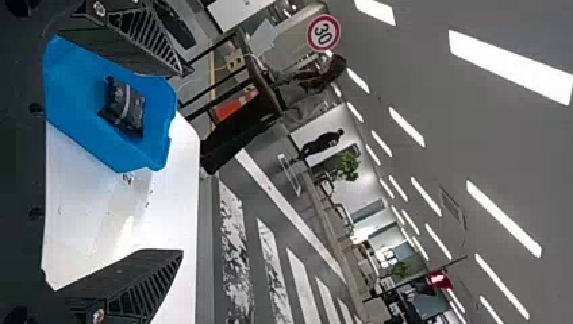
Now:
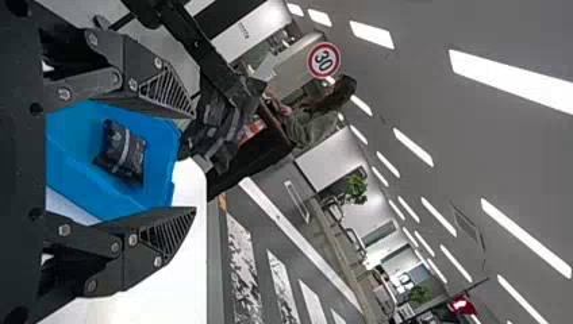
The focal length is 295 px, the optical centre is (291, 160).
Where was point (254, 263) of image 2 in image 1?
[244, 230]
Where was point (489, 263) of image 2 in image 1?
[469, 242]
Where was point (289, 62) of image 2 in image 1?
[288, 33]
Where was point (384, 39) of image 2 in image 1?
[386, 15]
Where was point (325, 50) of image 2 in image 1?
[325, 23]
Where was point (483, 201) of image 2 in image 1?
[468, 183]
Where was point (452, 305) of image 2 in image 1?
[429, 279]
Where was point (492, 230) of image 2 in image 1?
[475, 211]
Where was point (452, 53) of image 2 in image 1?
[451, 33]
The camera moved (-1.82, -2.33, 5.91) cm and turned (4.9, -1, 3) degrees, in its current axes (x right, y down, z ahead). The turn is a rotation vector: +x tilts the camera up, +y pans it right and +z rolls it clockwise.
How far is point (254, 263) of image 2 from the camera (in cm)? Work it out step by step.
Same point in image 1: (244, 230)
Lens distortion: small
Corrected for the turn = (244, 230) rotated by (-4.9, 1, -3) degrees = (253, 259)
Parallax in y = 259 − 263 = -4 px, too small to triangulate
Estimated depth ≈ 275.4 cm
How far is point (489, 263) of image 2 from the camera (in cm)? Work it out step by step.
Same point in image 1: (469, 242)
Lens distortion: small
Corrected for the turn = (469, 242) rotated by (-4.9, 1, -3) degrees = (486, 261)
Parallax in x = 486 − 489 = -3 px, too small to triangulate
Estimated depth ≈ 558.7 cm
